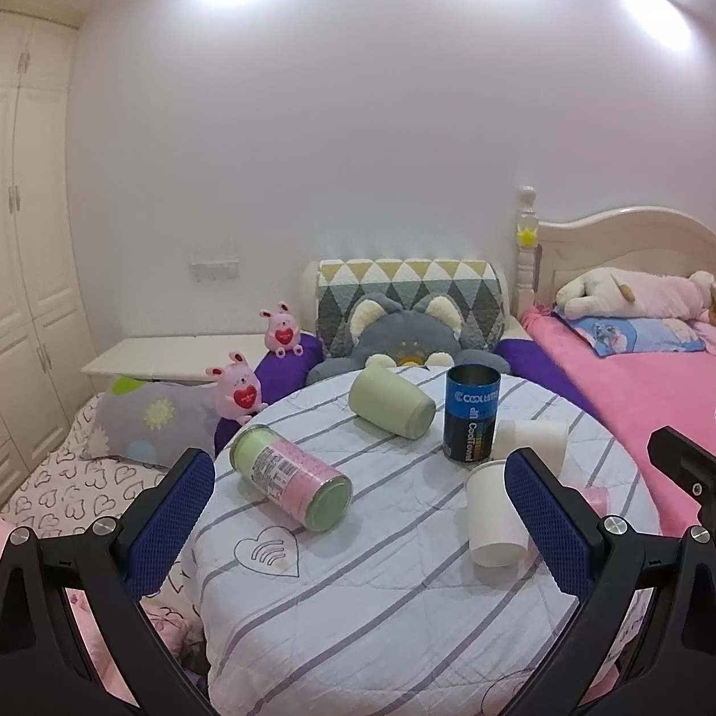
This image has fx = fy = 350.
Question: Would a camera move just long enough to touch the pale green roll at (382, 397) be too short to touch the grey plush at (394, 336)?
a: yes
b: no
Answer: a

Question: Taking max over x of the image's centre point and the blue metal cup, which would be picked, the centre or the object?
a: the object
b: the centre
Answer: a

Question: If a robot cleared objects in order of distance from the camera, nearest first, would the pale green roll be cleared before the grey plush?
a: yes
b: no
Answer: a

